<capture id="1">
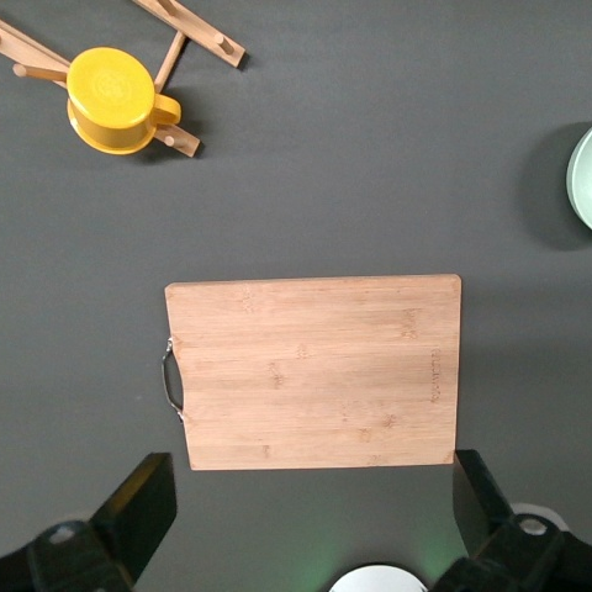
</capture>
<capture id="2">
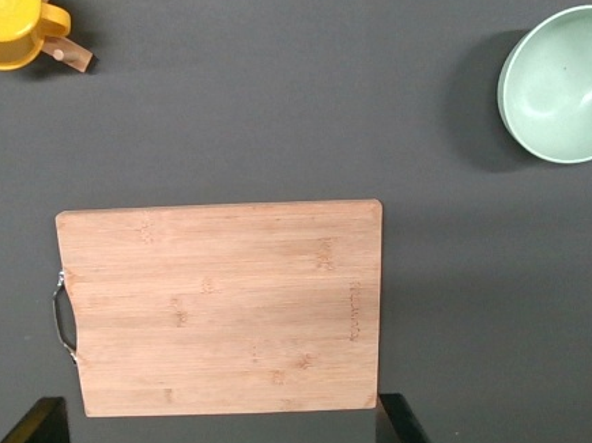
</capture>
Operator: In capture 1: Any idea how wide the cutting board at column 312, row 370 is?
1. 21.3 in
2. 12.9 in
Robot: 2
